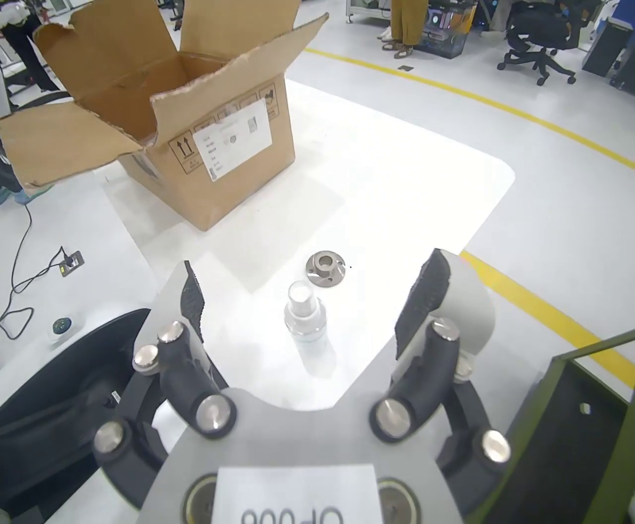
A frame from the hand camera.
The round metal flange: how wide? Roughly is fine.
about 6 cm
